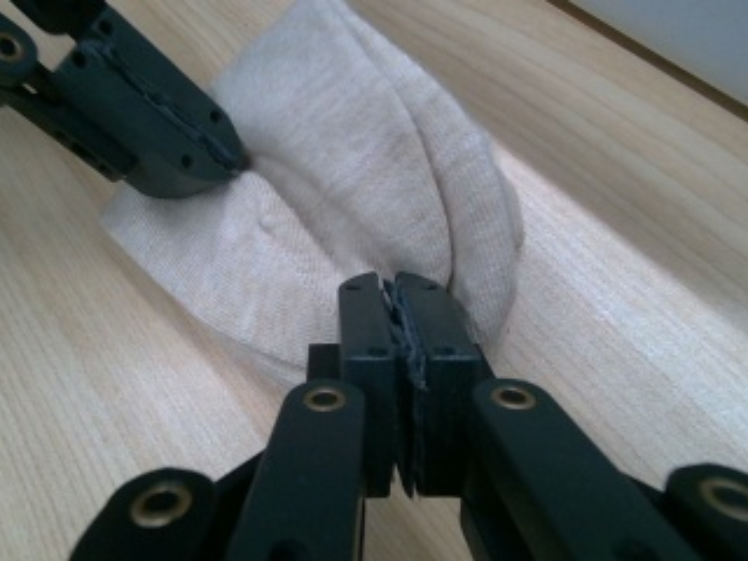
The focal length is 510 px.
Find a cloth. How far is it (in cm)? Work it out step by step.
Pixel: (372, 192)
Opposite edges: (234, 350), (452, 100)
Size in pixels = √((452 - 234)² + (350 - 100)²) = 332 px
Real size ≈ 6.7 cm
Depth = focal length × real size / size in pixels = 510 × 6.7 / 332 = 10.3 cm
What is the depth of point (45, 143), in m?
0.159
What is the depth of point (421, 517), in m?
0.105
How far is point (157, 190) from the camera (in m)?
0.116
